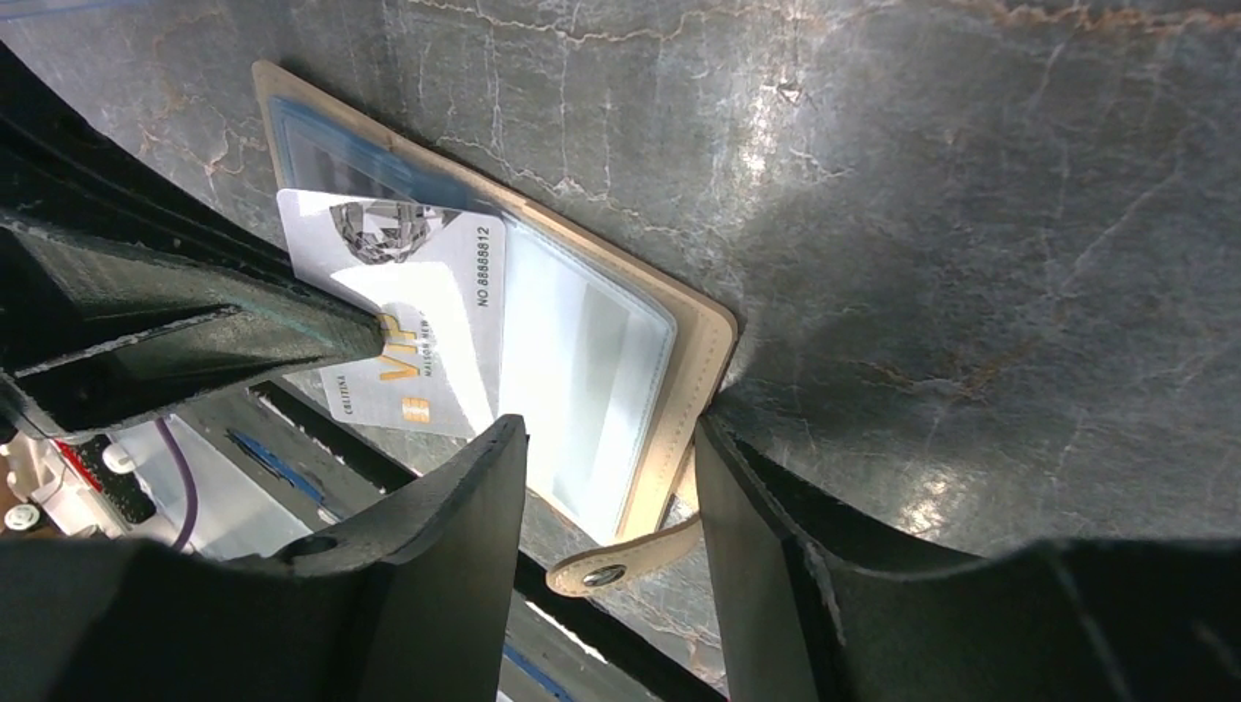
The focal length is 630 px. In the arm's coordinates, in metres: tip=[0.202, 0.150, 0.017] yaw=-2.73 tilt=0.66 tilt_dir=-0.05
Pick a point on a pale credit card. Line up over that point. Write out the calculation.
Pale credit card: at (407, 256)
Going straight down, the gripper lands at: (633, 406)
Offset right in the picture: about -0.062 m
Offset up in the picture: about 0.028 m
Picture right, in the arm's axes = (cos(yaw), sin(yaw)) = (cos(-2.73), sin(-2.73)) = (-0.916, -0.400)
Picture up, in the arm's axes = (-sin(yaw), cos(yaw)) = (0.400, -0.916)
Move = offset right * picture right + offset up * picture up = -0.062 * (-0.916, -0.400) + 0.028 * (0.400, -0.916) = (0.068, -0.001) m
Target = tip + move = (0.202, 0.150) + (0.068, -0.001) = (0.270, 0.149) m
Distance to move = sqrt(0.068^2 + (-0.001)^2) = 0.068 m
Lined up to begin with (within 0.02 m)? 0.068 >= 0.02, so no
